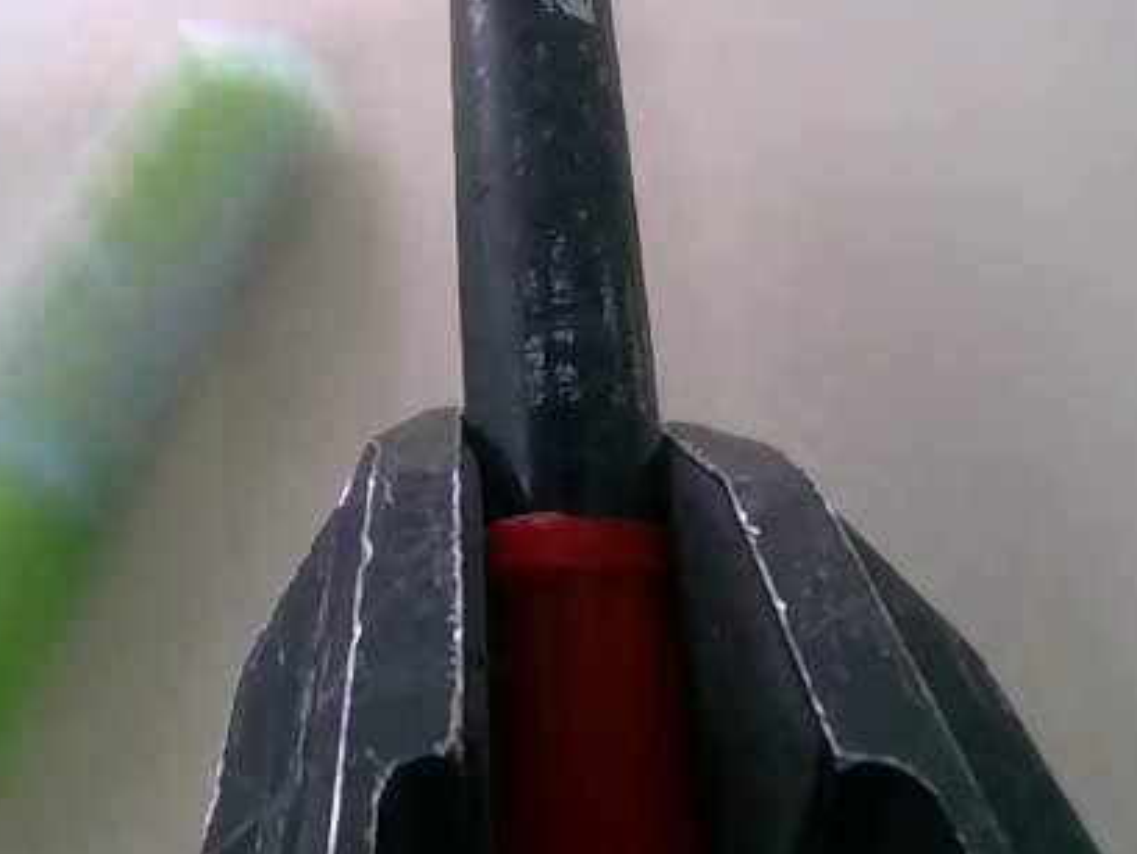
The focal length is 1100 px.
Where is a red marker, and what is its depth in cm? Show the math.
Location: (557, 218)
Opposite edges: (466, 399), (651, 379)
Apparent size = sqrt((651 - 466)^2 + (399 - 379)^2) = 186 px
Real size ≈ 1.6 cm
Distance from the camera = focal length * real size / apparent size = 1100 * 1.6 / 186 = 9.5 cm
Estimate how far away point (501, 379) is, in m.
0.09
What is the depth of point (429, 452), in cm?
8.5
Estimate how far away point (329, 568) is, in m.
0.07
